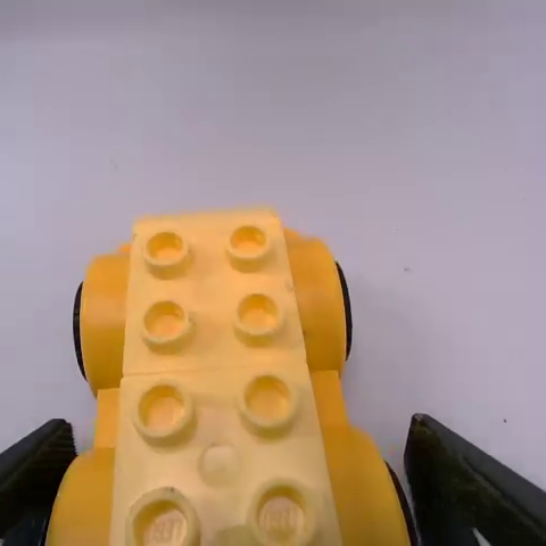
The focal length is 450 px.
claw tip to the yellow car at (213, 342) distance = 3.2 centimeters
